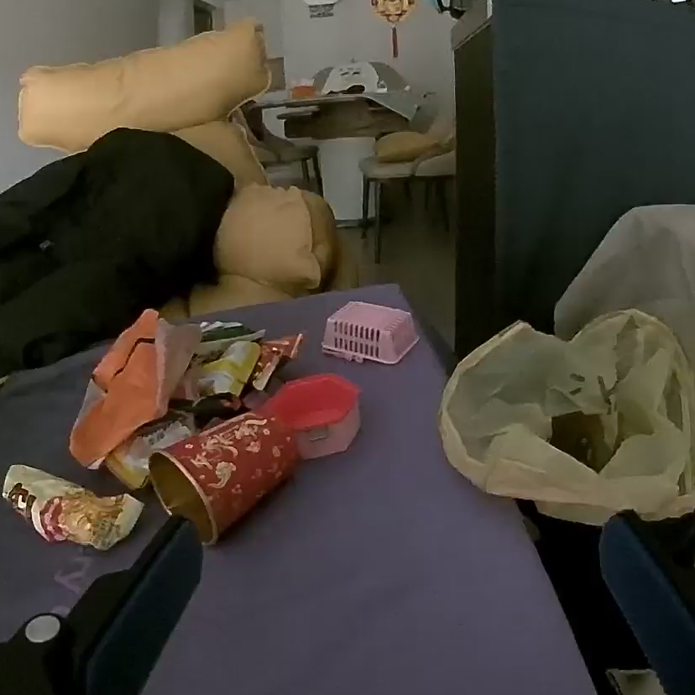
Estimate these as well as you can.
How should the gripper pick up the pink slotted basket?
Grip it gently across opposite sides so the thin slotted plastic doesn't bend or crack.
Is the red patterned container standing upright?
No, it's tipped over on its side.
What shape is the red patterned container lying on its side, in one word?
Cylinder
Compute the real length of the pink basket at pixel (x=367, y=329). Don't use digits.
Ninety millimetres.
